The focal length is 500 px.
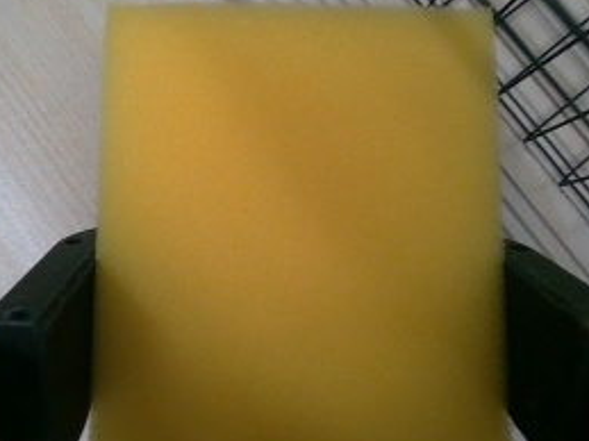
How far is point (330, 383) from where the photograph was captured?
0.260ft

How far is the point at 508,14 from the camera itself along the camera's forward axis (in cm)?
13.1

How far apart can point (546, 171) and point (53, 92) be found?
4.90 inches

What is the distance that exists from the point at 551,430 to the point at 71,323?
0.071 meters

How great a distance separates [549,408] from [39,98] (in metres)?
0.124

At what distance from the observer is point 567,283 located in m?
0.079

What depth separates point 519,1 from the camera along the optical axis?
0.436 feet

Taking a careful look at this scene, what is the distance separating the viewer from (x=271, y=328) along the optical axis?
0.079m

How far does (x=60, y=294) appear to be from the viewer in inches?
2.66

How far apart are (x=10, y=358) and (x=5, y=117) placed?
0.264 ft

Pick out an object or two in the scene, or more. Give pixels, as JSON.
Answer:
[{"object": "yellow sponge", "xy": [296, 176]}]

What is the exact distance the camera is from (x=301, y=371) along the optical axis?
7.9 cm

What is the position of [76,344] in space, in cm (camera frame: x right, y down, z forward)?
(-3.2, 1.8, 7.0)

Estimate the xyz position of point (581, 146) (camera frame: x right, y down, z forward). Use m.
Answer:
(0.070, -0.018, 0.130)

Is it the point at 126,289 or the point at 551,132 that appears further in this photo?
the point at 551,132

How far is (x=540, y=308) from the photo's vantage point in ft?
0.256

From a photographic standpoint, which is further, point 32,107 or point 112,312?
point 32,107
